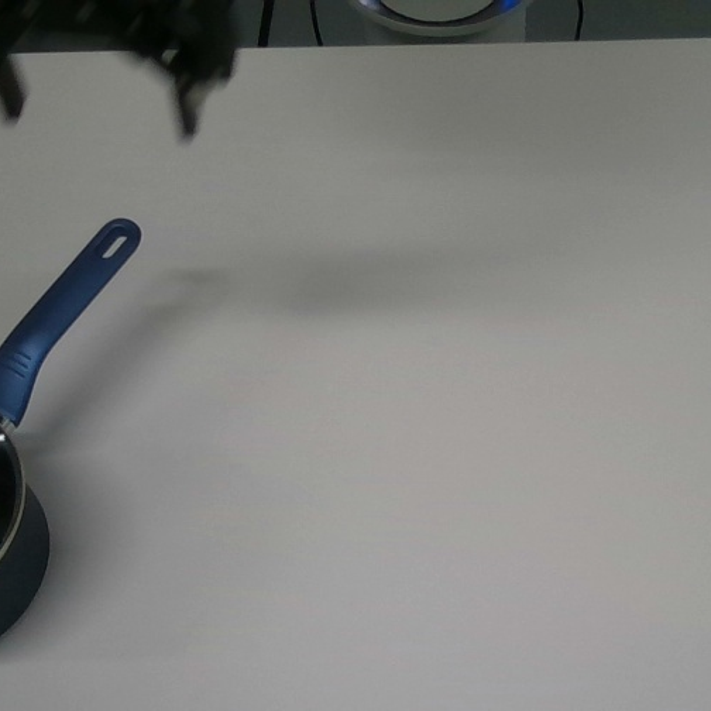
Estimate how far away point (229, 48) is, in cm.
63.4
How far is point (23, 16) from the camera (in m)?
0.587
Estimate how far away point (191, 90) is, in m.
0.643
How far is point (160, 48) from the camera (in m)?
0.617
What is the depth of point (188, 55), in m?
0.633
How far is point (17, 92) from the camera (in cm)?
66.5
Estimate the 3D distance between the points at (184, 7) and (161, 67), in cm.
4.3
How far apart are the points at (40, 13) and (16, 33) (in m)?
0.016
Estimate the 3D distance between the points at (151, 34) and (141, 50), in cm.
1.3
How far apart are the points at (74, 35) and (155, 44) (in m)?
0.038
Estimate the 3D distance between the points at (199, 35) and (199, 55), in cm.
1.3
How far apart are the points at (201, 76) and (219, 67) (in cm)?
1.9
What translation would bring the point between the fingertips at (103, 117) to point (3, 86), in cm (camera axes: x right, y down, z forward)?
-4.1, -0.7, -2.9
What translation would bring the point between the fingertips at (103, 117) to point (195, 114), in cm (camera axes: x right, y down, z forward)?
5.3, 0.3, -1.5
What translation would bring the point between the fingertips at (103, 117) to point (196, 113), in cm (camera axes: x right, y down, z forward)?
5.4, 0.3, -1.6
